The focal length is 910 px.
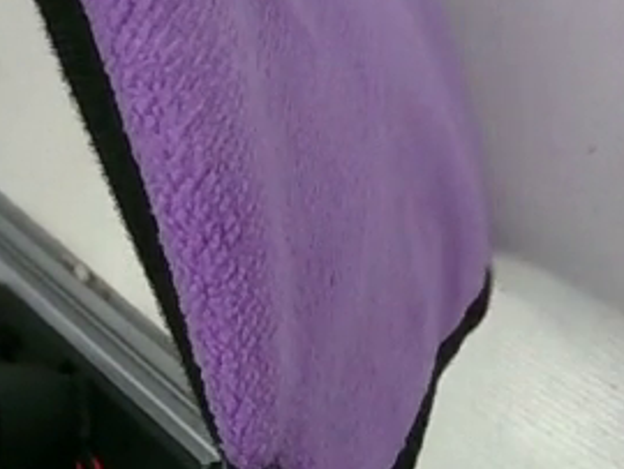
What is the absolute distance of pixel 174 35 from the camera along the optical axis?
0.117m

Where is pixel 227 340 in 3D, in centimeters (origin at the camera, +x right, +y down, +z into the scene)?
(-1.2, 1.5, 12.8)

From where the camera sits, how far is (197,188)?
123mm

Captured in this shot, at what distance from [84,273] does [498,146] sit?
0.793 ft

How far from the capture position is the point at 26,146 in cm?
52.2

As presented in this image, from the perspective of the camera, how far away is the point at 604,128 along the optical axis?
328 millimetres

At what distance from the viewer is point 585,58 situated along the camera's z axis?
33.5 cm

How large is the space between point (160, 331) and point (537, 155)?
0.668 ft

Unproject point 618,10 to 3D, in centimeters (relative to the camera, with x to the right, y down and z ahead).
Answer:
(10.3, -7.5, 33.0)

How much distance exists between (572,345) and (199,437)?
181 mm

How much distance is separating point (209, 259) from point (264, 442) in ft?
0.093

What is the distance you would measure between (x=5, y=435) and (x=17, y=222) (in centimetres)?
16.0

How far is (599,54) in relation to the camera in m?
0.332

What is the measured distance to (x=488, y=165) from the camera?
1.155ft

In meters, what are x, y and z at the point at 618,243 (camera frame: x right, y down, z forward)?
(0.104, 0.004, 0.320)

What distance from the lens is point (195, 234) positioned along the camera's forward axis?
4.89 inches

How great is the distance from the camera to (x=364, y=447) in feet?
0.548
